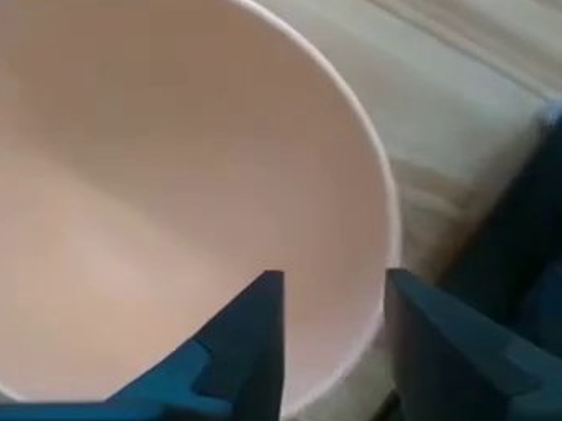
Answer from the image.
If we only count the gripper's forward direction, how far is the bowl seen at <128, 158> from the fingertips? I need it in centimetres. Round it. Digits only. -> 12
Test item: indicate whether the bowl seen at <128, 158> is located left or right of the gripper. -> left
